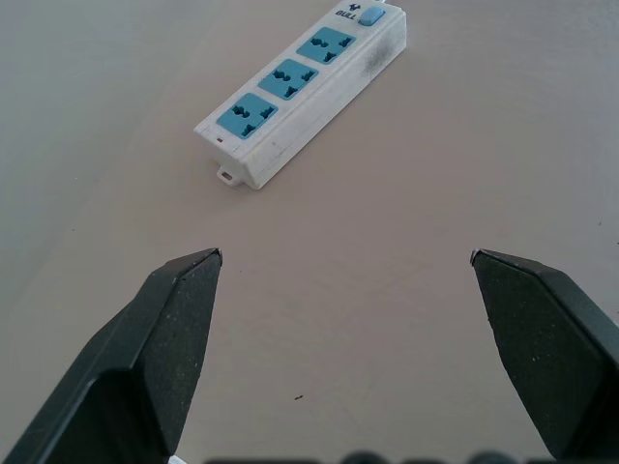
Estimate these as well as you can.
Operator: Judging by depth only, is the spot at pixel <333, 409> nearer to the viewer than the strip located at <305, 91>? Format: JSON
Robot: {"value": true}
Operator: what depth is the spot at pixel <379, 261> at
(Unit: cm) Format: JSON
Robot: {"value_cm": 23.3}
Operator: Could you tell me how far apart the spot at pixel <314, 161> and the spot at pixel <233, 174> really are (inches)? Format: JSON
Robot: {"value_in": 2.3}
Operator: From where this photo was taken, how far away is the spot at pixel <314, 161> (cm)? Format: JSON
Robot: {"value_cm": 27.8}
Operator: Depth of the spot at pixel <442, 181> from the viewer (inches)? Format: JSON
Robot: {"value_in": 9.8}
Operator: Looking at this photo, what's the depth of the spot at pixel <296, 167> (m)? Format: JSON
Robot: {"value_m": 0.279}
